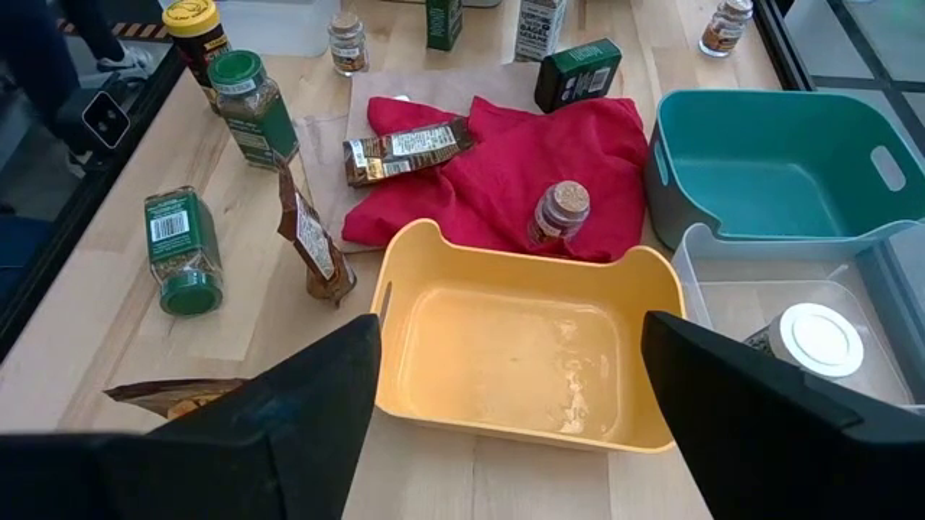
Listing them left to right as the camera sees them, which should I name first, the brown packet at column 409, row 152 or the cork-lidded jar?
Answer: the brown packet
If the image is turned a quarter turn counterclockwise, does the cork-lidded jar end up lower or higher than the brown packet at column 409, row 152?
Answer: higher
